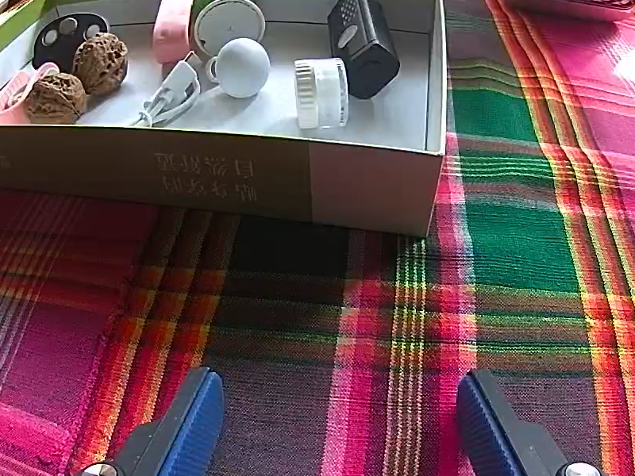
The real width of the white ribbed cap is roughly 2 centimeters.
The distance from the camera to the white ribbed cap is 17 centimeters.
